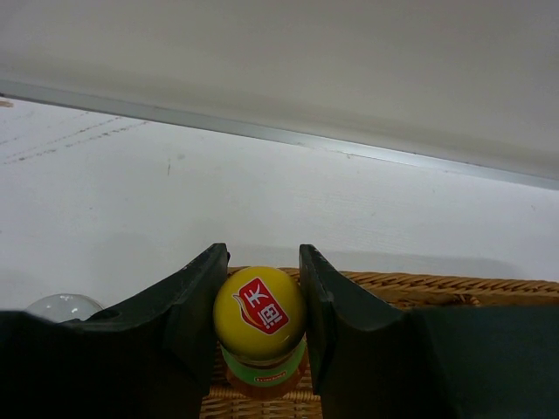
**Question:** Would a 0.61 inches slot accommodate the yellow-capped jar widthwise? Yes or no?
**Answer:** no

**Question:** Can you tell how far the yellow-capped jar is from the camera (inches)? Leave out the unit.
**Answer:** 4.2

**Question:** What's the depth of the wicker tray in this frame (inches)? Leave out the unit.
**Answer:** 12.7

